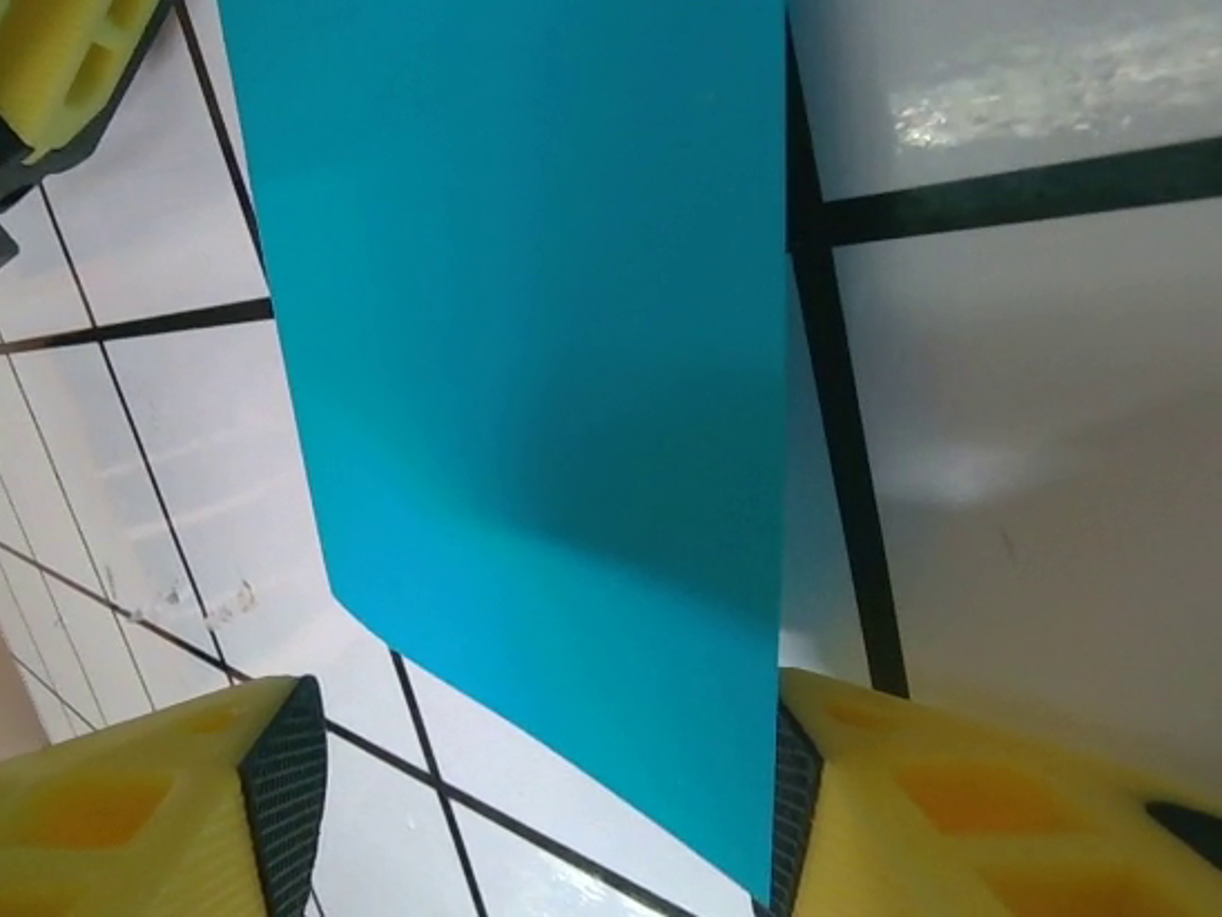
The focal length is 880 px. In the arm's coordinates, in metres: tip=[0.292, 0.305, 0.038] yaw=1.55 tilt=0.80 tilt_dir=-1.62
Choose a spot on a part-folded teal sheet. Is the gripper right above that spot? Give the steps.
Part-folded teal sheet: pixel (511, 52)
Spot straight below the gripper: (620, 644)
Error right in the picture ≈ -0.018 m
Error up in the picture ≈ 0.064 m
Picture right, in the arm's axes = (cos(yaw), sin(yaw)) = (cos(1.55), sin(1.55)) = (0.021, 1.000)
Picture up, in the arm's axes = (-sin(yaw), cos(yaw)) = (-1.000, 0.021)
Move = error right · picture right + error up · picture up = -0.018 · (0.021, 1.000) + 0.064 · (-1.000, 0.021) = (-0.064, -0.017) m
Target = tip + move = (0.292, 0.305) + (-0.064, -0.017) = (0.228, 0.288) m
Distance to move = √((-0.064)² + (-0.017)²) = 0.066 m
Lined up (within 0.02 m)? 0.066 ≥ 0.02, so no
